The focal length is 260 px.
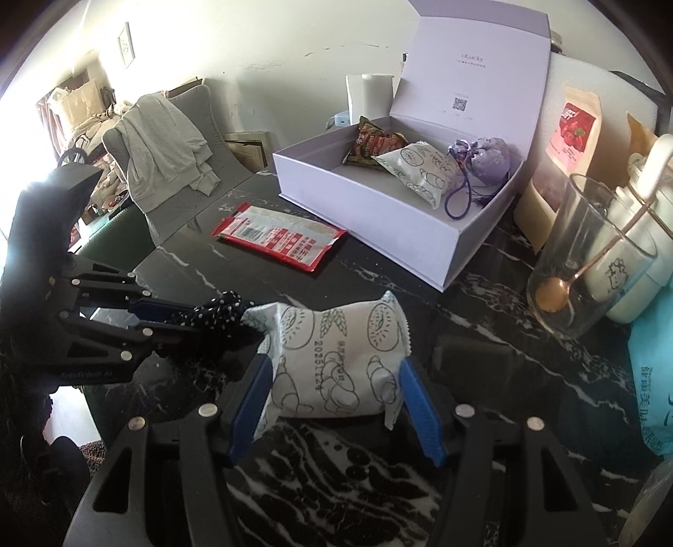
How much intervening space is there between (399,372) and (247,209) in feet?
0.834

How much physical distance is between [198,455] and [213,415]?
18 millimetres

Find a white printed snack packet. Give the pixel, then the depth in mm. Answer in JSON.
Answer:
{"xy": [332, 361], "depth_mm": 120}

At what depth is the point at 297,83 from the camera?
1.962 ft

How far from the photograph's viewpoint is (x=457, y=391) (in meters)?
0.146

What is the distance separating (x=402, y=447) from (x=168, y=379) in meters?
0.177

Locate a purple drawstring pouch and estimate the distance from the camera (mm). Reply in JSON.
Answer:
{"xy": [483, 158], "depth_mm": 245}

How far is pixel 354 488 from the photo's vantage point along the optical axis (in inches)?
4.57

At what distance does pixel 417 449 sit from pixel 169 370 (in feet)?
0.624

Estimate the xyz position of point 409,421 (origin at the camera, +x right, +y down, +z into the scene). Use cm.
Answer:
(4.6, 7.9, 13.9)

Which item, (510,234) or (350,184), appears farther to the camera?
(510,234)

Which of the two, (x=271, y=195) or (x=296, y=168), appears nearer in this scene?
(x=296, y=168)

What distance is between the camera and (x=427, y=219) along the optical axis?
165mm

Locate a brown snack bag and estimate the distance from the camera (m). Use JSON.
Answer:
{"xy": [372, 144], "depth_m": 0.296}

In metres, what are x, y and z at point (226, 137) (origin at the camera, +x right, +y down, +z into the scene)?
(-0.483, -0.687, 0.933)

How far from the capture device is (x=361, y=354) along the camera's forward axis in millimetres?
122

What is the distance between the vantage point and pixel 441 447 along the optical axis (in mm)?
63

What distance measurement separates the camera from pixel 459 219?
245 mm

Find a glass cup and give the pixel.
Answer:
(588, 260)

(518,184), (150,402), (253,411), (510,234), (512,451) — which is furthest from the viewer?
(518,184)

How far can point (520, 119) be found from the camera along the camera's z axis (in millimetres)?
213
